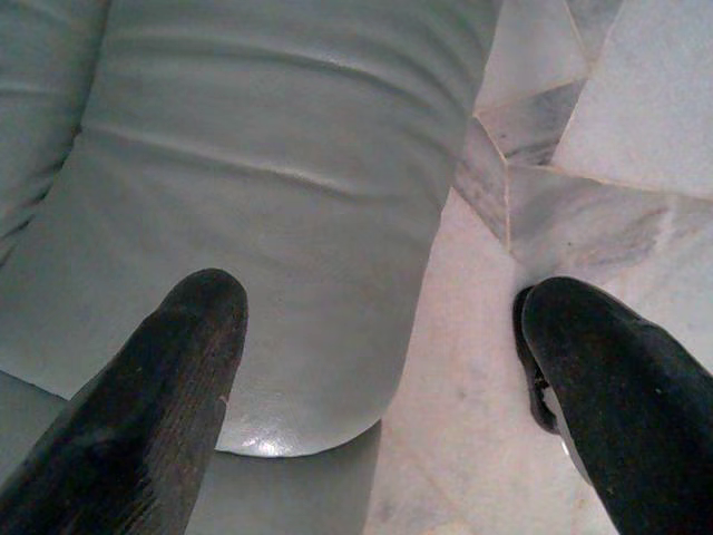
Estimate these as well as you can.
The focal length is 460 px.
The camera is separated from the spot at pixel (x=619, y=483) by 7.0 centimeters.
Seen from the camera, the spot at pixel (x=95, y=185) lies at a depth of 27.2 centimeters.
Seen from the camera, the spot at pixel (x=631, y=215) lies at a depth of 61.0 centimeters.
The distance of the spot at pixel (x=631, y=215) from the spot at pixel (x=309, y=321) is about 54.2 centimeters.
